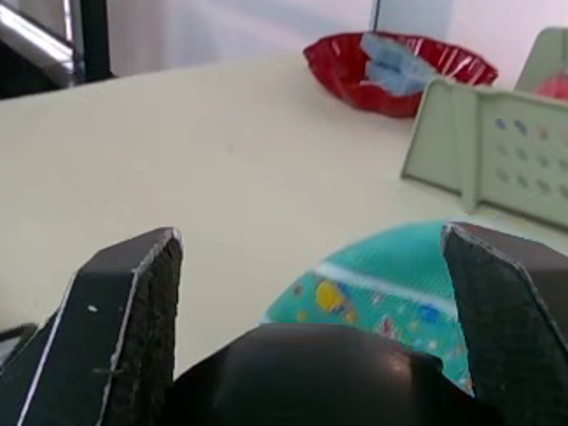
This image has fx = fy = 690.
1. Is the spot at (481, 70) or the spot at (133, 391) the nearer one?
spot at (133, 391)
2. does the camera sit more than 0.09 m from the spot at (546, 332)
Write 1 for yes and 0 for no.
0
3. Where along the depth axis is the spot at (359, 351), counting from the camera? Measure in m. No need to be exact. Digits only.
0.08
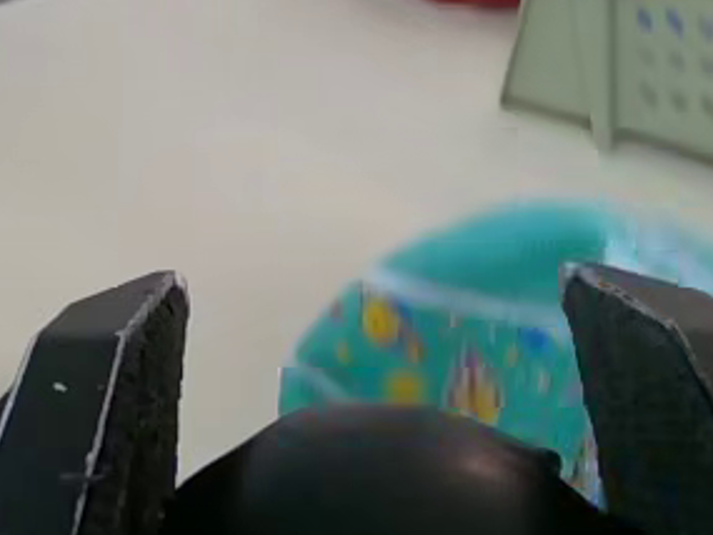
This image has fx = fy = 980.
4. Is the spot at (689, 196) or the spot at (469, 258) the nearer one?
spot at (469, 258)
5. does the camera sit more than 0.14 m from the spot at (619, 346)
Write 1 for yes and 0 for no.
0
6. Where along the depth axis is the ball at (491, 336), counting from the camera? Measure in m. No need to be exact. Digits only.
0.29
